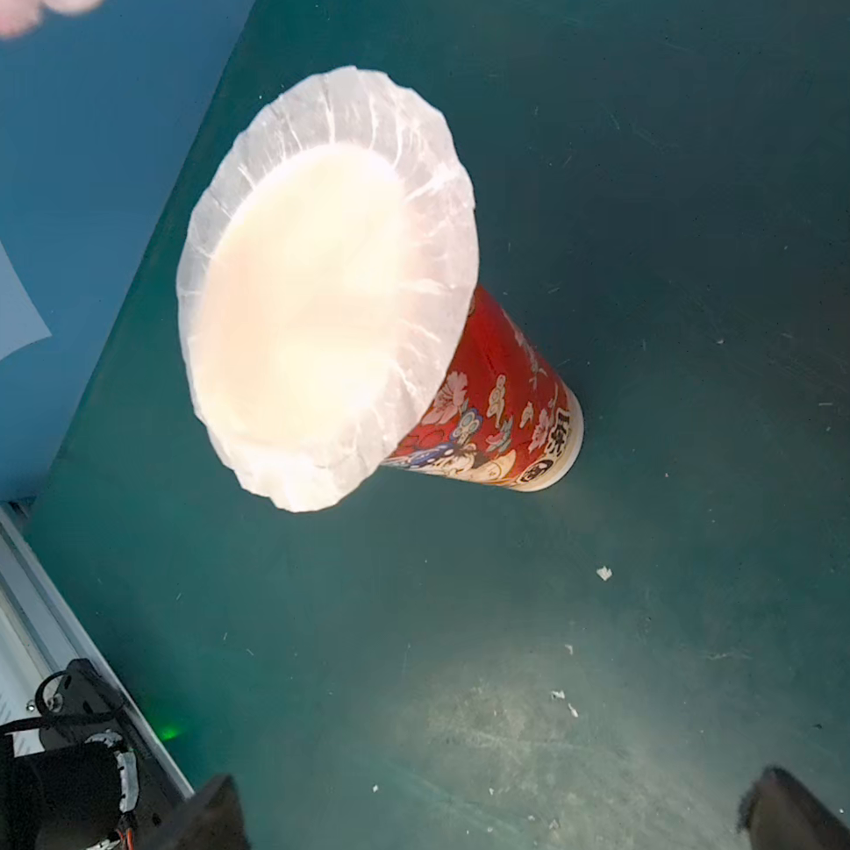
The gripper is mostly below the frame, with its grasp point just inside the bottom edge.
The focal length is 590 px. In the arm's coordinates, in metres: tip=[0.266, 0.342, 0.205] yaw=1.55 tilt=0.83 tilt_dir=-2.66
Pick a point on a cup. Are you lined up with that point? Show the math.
Cup: at (496, 396)
Where the gripper would land if lowered straight down: (685, 717)
Error right in the image ~ -0.038 m
Error up in the image ~ 0.107 m
Image right, in the arm's axes = (cos(yaw), sin(yaw)) = (cos(1.55), sin(1.55)) = (0.021, 1.000)
Image up, in the arm's axes = (-sin(yaw), cos(yaw)) = (-1.000, 0.021)
Move = error right * image right + error up * image up = -0.038 * (0.021, 1.000) + 0.107 * (-1.000, 0.021) = (-0.108, -0.036) m
New position = tip + move = (0.266, 0.342) + (-0.108, -0.036) = (0.158, 0.306) m
Distance to move = sqrt((-0.108)**2 + (-0.036)**2) = 0.114 m
Lined up (within 0.02 m)? 0.114 >= 0.02, so no
